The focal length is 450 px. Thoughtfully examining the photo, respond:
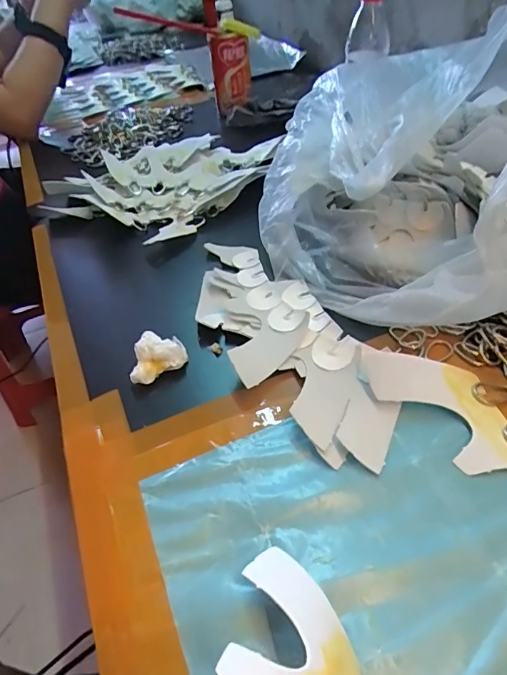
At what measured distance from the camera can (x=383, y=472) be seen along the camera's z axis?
30.2 cm

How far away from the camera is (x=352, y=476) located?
303 mm

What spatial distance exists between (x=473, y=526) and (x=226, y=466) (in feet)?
0.533

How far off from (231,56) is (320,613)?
73.6cm

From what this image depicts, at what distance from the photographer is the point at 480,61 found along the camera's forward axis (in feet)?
1.382

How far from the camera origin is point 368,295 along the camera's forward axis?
39.9 centimetres

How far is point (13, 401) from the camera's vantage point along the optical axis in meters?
1.141

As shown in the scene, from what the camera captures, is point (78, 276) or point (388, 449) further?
point (78, 276)

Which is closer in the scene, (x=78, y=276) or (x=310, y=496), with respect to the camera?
(x=310, y=496)

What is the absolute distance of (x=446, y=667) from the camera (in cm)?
22.9

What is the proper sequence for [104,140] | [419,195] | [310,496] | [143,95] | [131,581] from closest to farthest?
1. [131,581]
2. [310,496]
3. [419,195]
4. [104,140]
5. [143,95]

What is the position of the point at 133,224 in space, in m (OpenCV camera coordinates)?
(-0.142, -0.135, 0.531)

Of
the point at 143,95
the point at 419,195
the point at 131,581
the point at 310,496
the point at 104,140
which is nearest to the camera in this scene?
the point at 131,581

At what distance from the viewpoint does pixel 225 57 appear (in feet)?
2.269

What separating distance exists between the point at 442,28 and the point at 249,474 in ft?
2.136

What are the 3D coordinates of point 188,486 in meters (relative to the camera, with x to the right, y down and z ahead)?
(-0.045, 0.103, 0.308)

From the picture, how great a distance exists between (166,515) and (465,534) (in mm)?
188

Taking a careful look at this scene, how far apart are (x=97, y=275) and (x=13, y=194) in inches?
19.78

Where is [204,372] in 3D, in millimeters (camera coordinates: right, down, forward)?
(-42, 30, 383)

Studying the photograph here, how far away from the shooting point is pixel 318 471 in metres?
0.307

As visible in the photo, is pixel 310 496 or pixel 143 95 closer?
pixel 310 496

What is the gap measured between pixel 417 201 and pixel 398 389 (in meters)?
0.217

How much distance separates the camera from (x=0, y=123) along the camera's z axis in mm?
775
